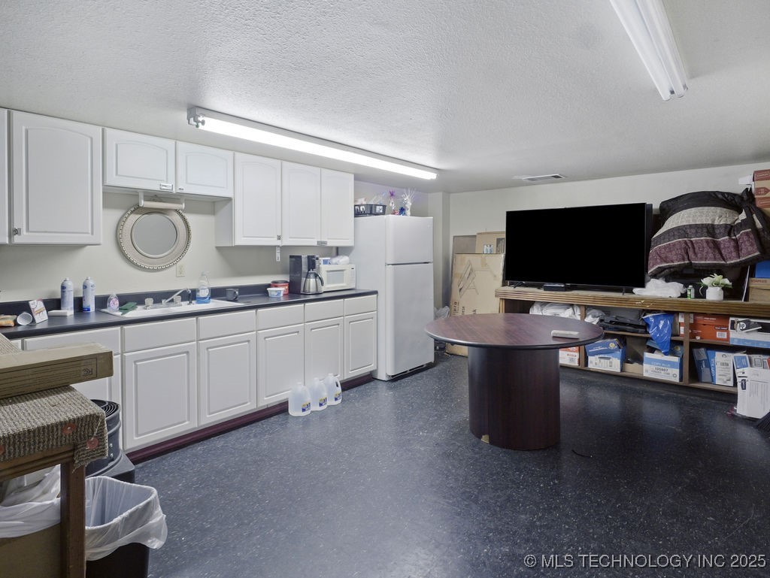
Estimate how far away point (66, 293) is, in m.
2.66
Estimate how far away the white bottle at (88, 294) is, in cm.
272.8
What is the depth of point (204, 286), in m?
3.03
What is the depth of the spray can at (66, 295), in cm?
269.0
